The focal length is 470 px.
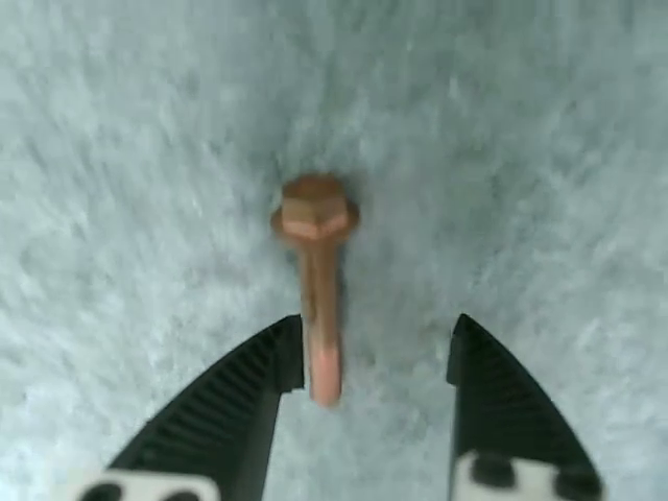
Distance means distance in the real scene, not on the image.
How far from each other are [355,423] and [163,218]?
0.097 m

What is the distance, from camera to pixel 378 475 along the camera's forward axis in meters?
0.183

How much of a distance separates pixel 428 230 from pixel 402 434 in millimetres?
85

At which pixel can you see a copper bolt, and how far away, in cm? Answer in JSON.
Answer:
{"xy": [315, 283], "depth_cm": 12.2}

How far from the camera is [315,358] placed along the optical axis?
0.450 ft

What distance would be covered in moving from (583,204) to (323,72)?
0.240 feet

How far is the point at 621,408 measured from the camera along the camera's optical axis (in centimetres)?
16.2

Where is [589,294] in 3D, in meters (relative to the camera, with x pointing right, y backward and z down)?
(0.074, -0.136, 0.013)

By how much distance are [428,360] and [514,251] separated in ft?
0.148

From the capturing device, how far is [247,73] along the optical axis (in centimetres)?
10.2

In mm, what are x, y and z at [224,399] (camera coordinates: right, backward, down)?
(-22, -97, 31)

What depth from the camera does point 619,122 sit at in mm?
108

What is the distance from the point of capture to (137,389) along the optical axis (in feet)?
0.514

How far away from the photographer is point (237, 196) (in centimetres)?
11.8

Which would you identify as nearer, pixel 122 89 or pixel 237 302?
pixel 122 89

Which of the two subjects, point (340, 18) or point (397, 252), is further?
point (397, 252)

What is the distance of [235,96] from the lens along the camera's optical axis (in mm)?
104

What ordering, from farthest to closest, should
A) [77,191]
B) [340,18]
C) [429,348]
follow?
1. [429,348]
2. [77,191]
3. [340,18]
